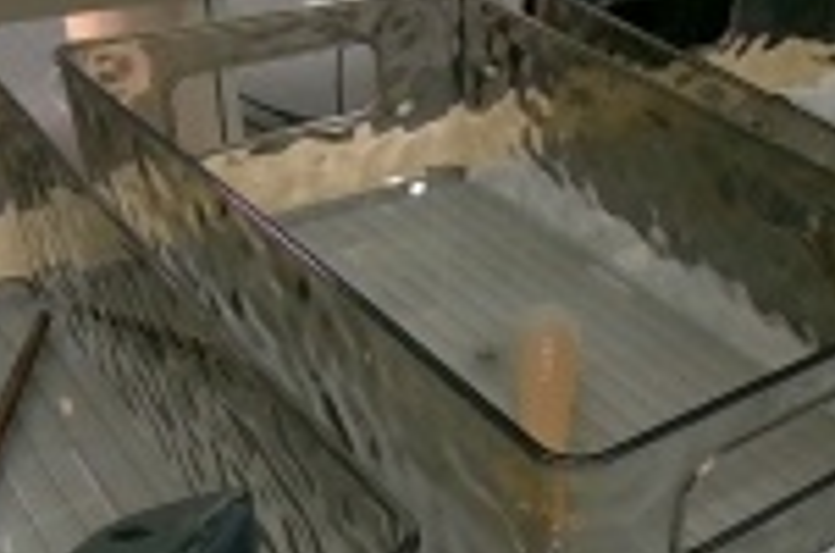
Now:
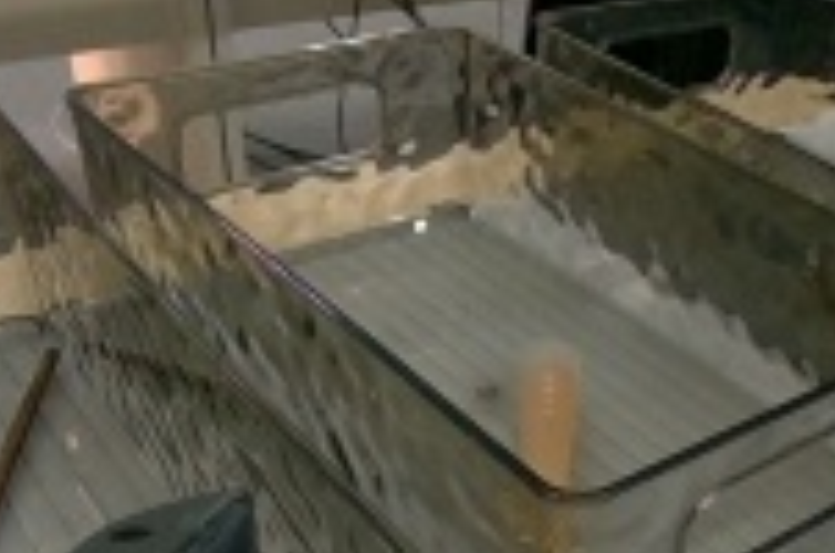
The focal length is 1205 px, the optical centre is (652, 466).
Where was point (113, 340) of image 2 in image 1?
[105, 303]
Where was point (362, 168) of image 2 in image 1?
[357, 129]
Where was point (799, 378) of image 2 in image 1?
[799, 343]
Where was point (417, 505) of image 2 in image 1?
[413, 471]
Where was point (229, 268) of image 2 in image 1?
[222, 230]
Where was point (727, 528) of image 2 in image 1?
[726, 494]
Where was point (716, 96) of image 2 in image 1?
[717, 57]
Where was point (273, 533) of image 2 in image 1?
[268, 499]
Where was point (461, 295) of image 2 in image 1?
[459, 259]
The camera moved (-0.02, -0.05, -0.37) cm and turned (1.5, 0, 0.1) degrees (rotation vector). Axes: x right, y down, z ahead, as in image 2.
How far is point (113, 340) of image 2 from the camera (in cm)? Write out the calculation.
Match in image 1: (105, 303)
Lens distortion: small
Corrected for the turn = (105, 303) rotated by (-1.5, 0, -0.1) degrees = (106, 336)
Parallax in x = 106 - 113 = -7 px, too small to triangulate
Depth ≈ 33.6 cm
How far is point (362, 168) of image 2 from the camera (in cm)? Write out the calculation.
Match in image 1: (357, 129)
Lens distortion: small
Corrected for the turn = (357, 129) rotated by (-1.5, 0, -0.1) degrees = (358, 163)
Parallax in y = 163 - 168 = -5 px, too small to triangulate
Depth ≈ 47.0 cm
